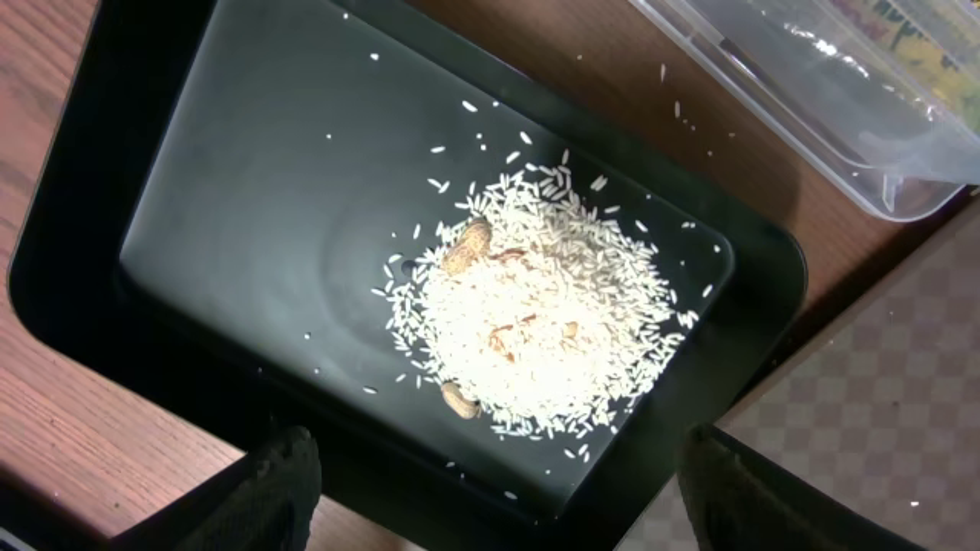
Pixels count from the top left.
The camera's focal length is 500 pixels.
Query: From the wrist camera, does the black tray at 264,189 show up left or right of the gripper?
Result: left
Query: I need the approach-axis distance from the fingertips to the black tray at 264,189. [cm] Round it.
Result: 15cm
